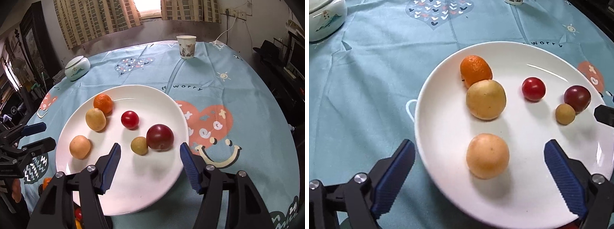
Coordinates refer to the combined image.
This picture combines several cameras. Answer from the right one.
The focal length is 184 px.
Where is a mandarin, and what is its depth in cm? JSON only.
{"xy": [475, 71], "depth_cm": 21.6}
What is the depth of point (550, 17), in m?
0.431
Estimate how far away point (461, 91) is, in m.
0.237
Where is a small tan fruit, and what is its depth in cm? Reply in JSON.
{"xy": [565, 114], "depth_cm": 21.6}
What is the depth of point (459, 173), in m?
0.172
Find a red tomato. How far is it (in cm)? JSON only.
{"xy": [533, 88], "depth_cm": 23.2}
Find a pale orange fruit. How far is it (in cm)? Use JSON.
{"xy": [487, 156], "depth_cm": 16.2}
